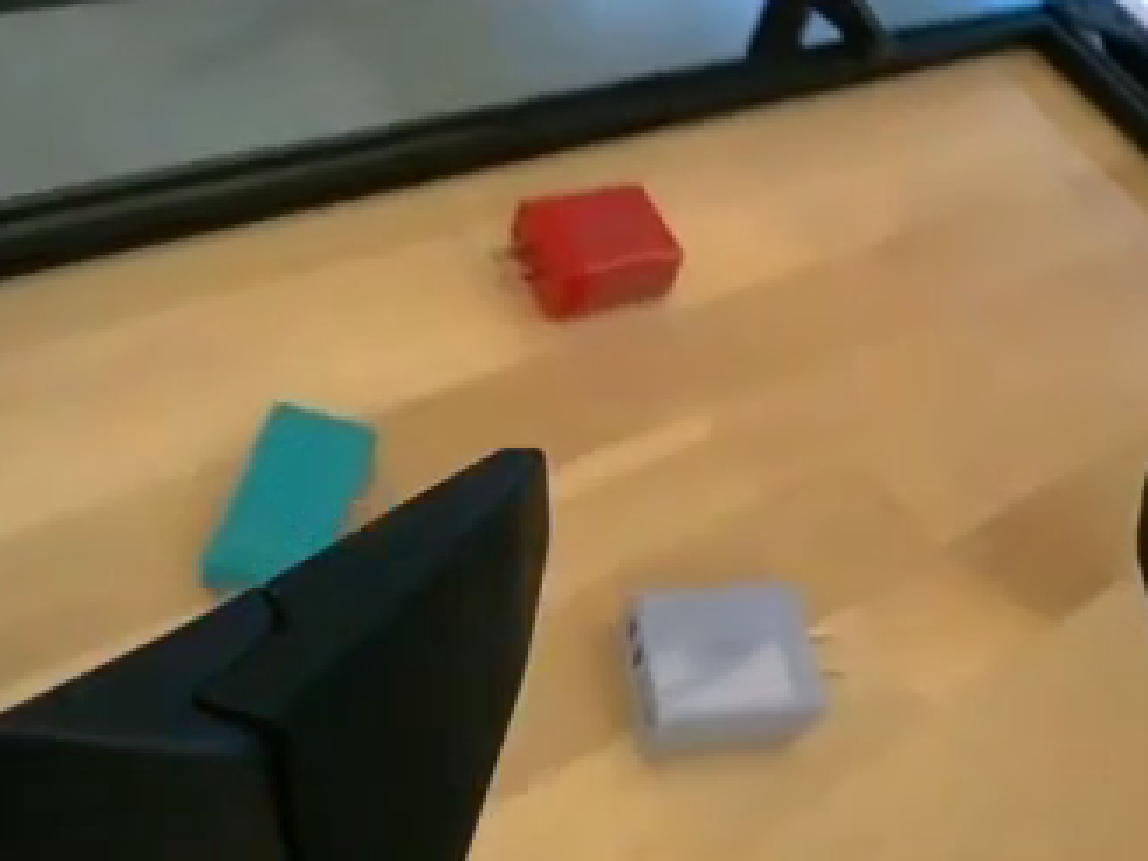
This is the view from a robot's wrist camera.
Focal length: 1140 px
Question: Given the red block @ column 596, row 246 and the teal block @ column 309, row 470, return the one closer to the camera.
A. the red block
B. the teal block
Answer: B

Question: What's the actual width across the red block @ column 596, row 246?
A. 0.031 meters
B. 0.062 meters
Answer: B

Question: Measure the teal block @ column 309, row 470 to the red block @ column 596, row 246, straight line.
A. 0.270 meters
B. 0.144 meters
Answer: B

